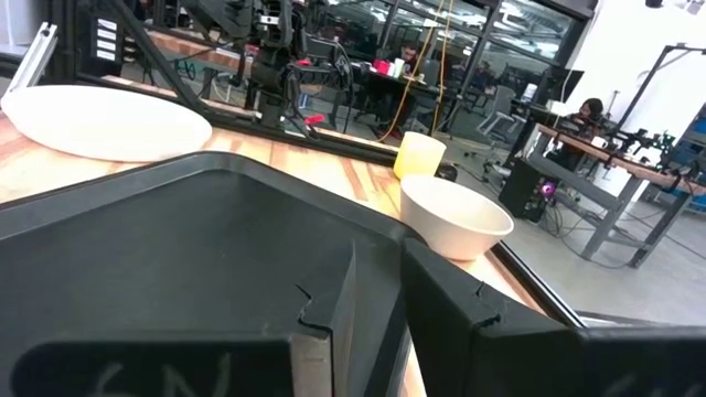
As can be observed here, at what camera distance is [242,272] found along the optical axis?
0.34 m

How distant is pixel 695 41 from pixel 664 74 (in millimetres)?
386

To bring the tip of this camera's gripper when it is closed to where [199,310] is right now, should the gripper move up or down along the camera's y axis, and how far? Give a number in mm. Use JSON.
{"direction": "down", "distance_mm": 72}

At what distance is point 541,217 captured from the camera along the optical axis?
3.50 m

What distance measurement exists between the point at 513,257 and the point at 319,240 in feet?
0.96

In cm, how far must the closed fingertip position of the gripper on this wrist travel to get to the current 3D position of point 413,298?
1.9

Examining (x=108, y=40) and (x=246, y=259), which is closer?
(x=246, y=259)

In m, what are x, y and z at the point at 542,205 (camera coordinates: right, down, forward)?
(1.848, 0.085, 3.431)

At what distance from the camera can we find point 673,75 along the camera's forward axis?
3413 mm

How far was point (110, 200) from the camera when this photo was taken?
37.5 centimetres

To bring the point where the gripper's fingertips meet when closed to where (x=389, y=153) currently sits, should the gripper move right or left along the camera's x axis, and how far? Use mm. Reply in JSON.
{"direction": "right", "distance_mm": 81}

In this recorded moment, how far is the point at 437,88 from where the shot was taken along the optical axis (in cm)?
422.0

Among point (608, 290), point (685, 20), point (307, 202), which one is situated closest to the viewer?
point (307, 202)

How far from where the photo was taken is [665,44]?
3.56 m

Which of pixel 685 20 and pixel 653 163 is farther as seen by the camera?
pixel 685 20

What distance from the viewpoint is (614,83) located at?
12.714 ft

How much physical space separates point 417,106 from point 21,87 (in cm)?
425.3

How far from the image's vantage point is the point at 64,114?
525 millimetres

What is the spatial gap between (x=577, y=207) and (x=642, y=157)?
2.167 ft

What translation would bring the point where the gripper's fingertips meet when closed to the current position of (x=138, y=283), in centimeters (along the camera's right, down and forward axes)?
(-18.3, 5.3, 18.1)

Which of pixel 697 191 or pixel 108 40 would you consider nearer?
pixel 108 40

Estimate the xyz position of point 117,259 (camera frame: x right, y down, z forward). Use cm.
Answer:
(-20.1, 5.4, 30.7)

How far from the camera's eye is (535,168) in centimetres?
338.2

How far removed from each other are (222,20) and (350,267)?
1.728 feet

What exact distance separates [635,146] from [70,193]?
4.08 meters

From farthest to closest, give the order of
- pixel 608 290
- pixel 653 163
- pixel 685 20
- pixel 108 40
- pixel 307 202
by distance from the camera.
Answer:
pixel 685 20, pixel 653 163, pixel 608 290, pixel 108 40, pixel 307 202

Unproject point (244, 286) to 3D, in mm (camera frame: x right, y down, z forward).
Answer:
(-96, 81, 323)
